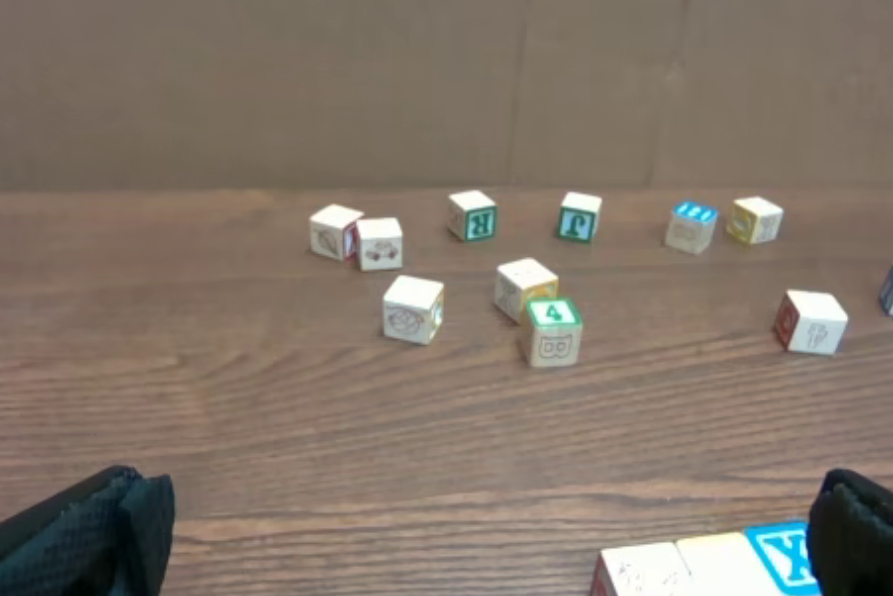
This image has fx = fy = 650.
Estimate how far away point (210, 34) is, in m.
0.548
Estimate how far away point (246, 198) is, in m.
0.581
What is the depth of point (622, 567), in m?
0.243
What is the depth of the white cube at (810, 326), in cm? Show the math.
Physical span ≈ 3.8 cm
Edges: (807, 351), (814, 294)
Apparent span = sqrt((814 - 807)^2 + (351 - 294)^2) = 57 px
Distance from the camera = focal length * physical span / apparent span = 650 * 3.8 / 57 = 43.3 cm
